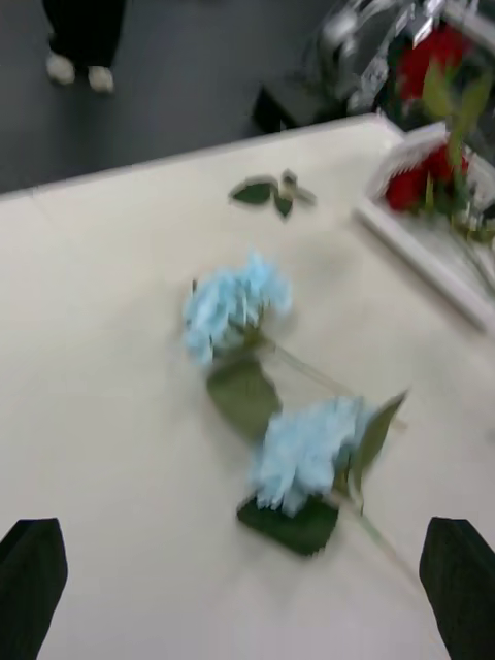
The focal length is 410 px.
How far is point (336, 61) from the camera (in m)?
1.888
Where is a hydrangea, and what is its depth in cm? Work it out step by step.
Location: (219, 310)
Edge pixels: (212, 275), (244, 326)
Apparent size = sqrt((244 - 212)^2 + (326 - 275)^2) = 60 px
Actual size: about 6.7 cm
Distance from the camera = focal length * actual size / apparent size = 410 * 6.7 / 60 = 45.8 cm
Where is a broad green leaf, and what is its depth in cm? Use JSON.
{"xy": [242, 395], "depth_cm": 44.3}
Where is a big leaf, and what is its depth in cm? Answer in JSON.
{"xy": [375, 434], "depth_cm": 41.1}
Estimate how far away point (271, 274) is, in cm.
46.7
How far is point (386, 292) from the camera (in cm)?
63.8
